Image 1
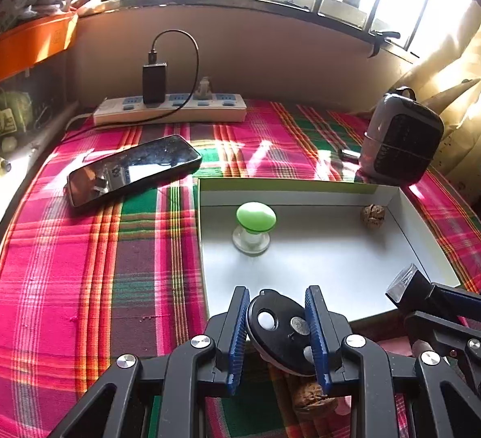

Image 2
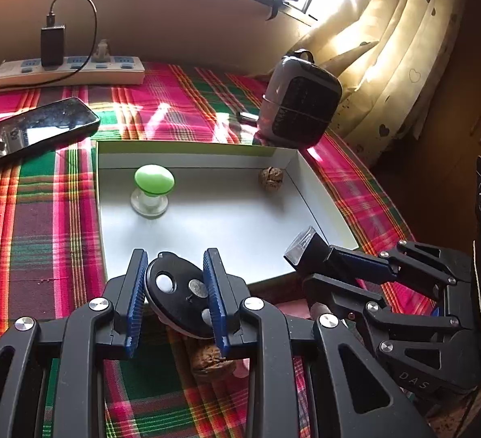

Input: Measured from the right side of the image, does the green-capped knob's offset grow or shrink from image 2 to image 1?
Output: shrink
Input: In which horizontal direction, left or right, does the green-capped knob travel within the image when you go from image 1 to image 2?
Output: left
